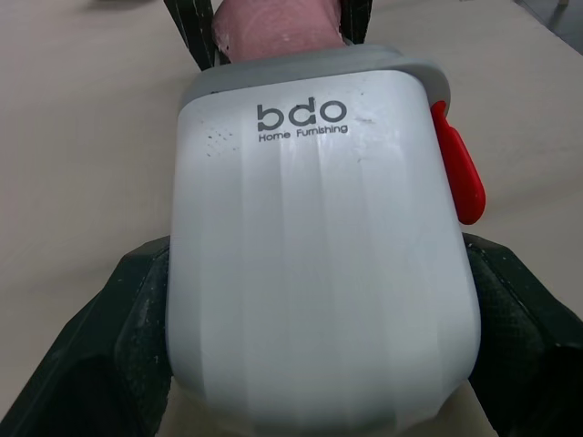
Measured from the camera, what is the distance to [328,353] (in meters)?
0.058

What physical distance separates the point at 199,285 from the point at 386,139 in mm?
45

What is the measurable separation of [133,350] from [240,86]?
0.058 meters

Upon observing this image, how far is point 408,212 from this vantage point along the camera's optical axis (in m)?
0.066

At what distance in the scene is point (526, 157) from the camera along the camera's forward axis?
13.3 cm

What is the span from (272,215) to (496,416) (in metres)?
0.057

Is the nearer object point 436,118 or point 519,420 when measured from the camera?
point 519,420

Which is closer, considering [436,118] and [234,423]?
[234,423]

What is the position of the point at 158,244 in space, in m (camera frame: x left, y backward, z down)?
(0.031, -0.082, 0.006)

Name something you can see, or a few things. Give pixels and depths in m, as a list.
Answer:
- red latch [455, 174]: 0.082 m
- white soap case [319, 237]: 0.064 m

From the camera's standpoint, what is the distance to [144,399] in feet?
0.207

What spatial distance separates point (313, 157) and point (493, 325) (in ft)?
0.154

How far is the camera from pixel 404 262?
6.2 centimetres

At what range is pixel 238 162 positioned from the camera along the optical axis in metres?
0.072

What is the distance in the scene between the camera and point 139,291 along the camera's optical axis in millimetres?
66

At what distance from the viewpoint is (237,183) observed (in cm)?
7.0

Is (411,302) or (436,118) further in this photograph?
(436,118)

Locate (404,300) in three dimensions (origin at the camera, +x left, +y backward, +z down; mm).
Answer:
(-19, -60, 14)
